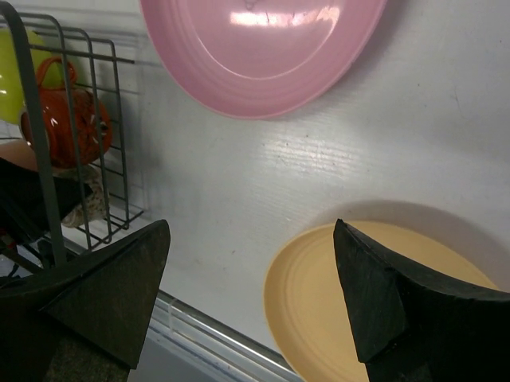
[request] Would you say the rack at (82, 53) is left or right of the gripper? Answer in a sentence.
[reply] To line up with the rack at (82, 53), the gripper must shift left.
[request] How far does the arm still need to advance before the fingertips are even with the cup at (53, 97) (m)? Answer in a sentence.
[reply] To be level with the cup at (53, 97), the gripper must still advance 0.172m.
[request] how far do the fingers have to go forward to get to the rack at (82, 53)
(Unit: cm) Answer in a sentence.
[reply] Moving straight along its axis, the tool tip reaches the level of the rack at (82, 53) after 20.1cm.
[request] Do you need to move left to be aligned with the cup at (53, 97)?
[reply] Yes.
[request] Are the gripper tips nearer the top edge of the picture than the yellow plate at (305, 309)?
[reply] Yes.
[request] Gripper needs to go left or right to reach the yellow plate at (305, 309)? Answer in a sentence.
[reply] Compared with the jaws, the yellow plate at (305, 309) is off to the right.
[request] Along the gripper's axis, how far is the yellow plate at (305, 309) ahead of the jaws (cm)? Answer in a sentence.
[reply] Measured along the approach axis, the fingertips are short of the yellow plate at (305, 309) by 2.4cm.
